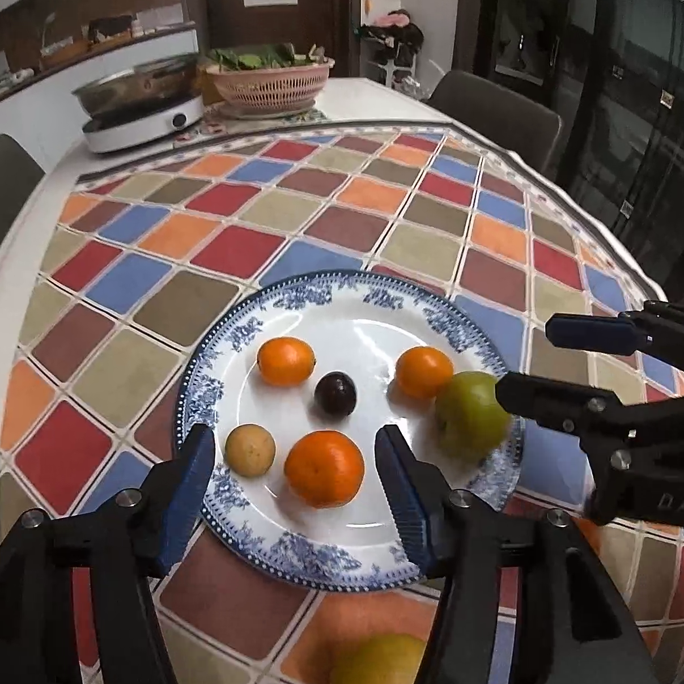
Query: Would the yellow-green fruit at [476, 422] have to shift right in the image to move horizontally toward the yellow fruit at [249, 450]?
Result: No
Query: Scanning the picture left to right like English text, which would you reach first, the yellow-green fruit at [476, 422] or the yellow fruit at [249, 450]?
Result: The yellow fruit
